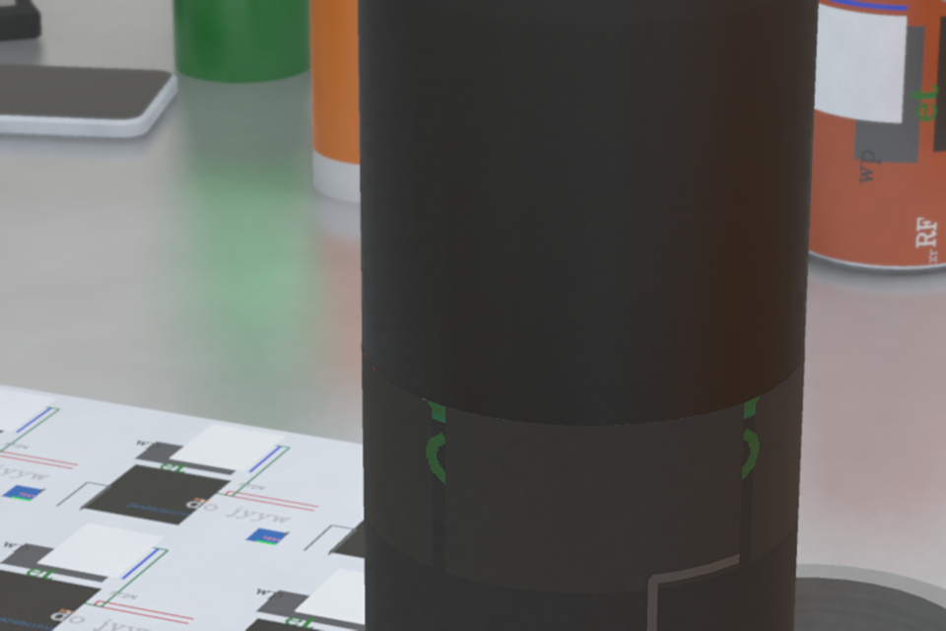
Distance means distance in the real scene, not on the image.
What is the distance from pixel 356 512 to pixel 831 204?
0.861ft

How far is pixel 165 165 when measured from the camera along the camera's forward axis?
123.7cm

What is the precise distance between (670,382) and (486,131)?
5.9cm

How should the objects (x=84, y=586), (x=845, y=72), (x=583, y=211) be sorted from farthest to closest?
(x=845, y=72), (x=84, y=586), (x=583, y=211)

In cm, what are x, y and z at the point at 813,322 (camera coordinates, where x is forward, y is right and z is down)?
(107.8, 11.5, 0.2)

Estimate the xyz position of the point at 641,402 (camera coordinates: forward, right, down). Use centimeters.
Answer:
(59.3, 3.1, 1.6)

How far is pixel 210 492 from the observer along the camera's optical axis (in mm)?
945

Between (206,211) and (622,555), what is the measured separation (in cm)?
60.1

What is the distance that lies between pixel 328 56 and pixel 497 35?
615 millimetres

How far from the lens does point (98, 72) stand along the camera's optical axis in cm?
132.6

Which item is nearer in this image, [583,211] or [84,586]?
[583,211]

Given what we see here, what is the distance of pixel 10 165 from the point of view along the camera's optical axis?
1237mm

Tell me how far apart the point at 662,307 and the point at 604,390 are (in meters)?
0.019

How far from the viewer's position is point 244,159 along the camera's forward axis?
1244mm

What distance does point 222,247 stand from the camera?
1.148 metres

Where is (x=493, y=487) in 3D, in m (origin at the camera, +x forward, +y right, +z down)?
(0.602, 0.004, 0.032)

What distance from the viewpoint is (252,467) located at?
96.2 cm

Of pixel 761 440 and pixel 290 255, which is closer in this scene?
pixel 761 440

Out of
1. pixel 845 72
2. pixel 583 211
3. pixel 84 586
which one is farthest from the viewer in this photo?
pixel 845 72

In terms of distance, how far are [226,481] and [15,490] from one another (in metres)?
0.062

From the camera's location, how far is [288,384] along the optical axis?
1.026m

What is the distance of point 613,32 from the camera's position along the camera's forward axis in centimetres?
56.7
